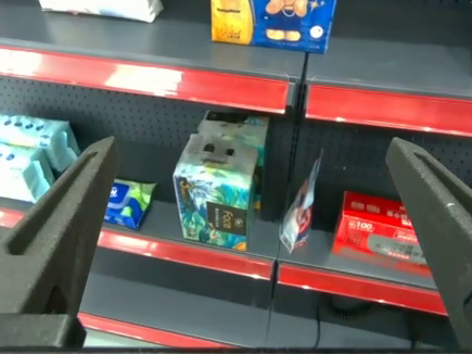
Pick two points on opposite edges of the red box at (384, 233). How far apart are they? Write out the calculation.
Actual span ≈ 10.7 cm
Edge pixels: (380, 256), (392, 201)
Span in the image = √((392 - 380)² + (256 - 201)²) = 56 px
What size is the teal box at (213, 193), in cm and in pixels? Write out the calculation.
Actual span ≈ 20.9 cm
Edge pixels: (204, 242), (224, 140)
Span in the image = √((224 - 204)² + (242 - 140)²) = 104 px
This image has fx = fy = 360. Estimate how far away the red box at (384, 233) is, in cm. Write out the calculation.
Depth = focal length × actual span / span in the image = 360 × 10.7 / 56 = 68.8 cm
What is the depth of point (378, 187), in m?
0.845
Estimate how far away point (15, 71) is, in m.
0.514
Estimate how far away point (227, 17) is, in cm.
48.0
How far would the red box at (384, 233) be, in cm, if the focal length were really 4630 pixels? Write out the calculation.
Depth = focal length × actual span / span in the image = 4630 × 10.7 / 56 = 884.7 cm
